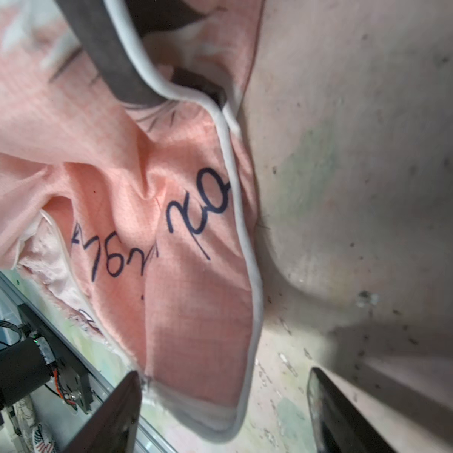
wrist cam up-down from the gripper axis to the fabric seen at (79,184)	0.048 metres up
fingertips to the fabric seen at (79,184) along approach axis	0.071 metres
lateral correction for the fabric seen at (79,184)	left
